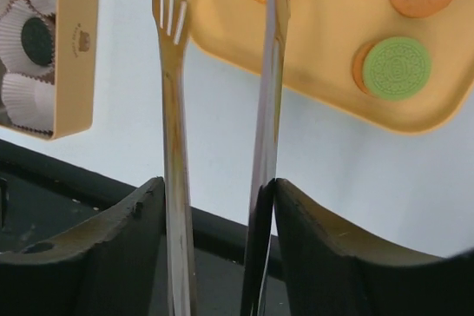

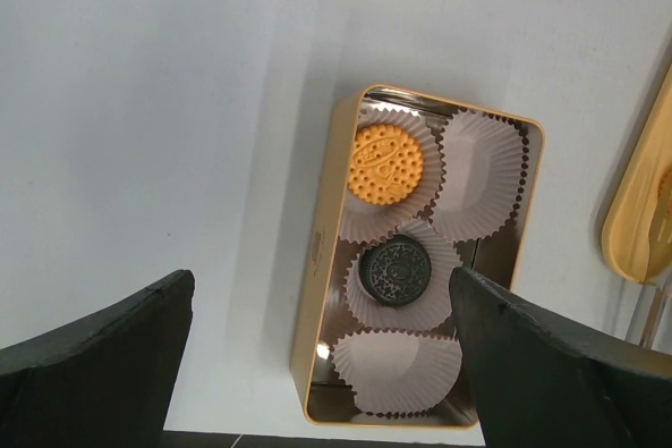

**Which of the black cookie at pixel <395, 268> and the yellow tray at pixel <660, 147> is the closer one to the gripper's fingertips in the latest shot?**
black cookie

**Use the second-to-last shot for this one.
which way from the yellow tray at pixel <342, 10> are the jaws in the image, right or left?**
left

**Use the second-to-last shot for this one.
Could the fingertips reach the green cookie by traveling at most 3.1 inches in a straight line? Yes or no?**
no

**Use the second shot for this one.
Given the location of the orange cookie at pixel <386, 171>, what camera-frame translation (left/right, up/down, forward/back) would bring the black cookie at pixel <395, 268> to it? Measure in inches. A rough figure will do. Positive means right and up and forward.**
(0, 2, -1)

